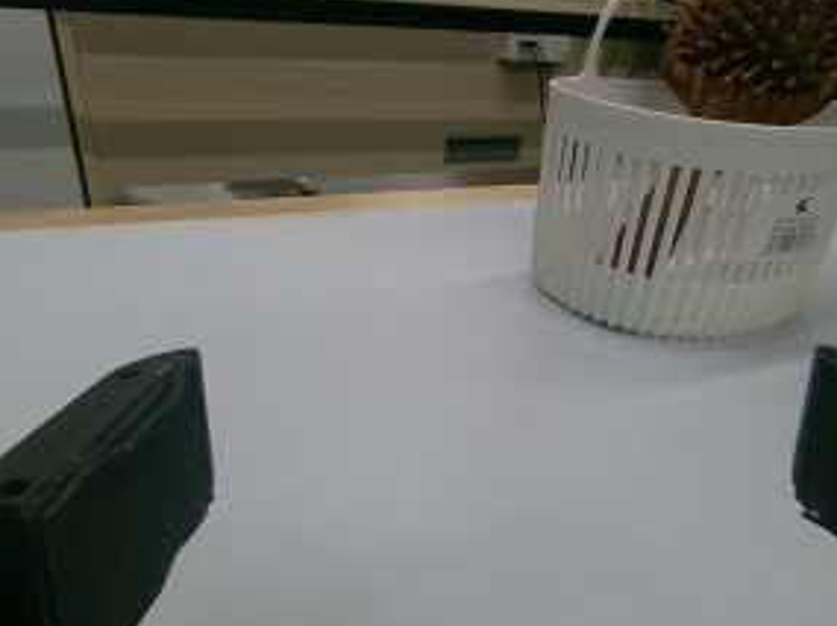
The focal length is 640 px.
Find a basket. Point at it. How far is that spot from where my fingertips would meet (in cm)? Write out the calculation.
Where the fingertips would meet: at (487, 377), depth ≈ 11.4 cm
Basket: at (688, 207), depth ≈ 26.6 cm
Ahead = object depth - fingertip depth = 26.6 - 11.4 = 15.2 cm
Right of the fingertips ≈ 9.7 cm
Down from the fingertips ≈ -6.1 cm
Distance = sqrt(ahead^2 + right^2 + down^2) = sqrt(15.2^2 + 9.7^2 + (-6.1)^2) = 19.0 cm
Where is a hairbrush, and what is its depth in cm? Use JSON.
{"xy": [767, 45], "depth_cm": 28.3}
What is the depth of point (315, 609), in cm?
16.2
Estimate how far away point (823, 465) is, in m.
0.08
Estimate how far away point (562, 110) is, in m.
0.29
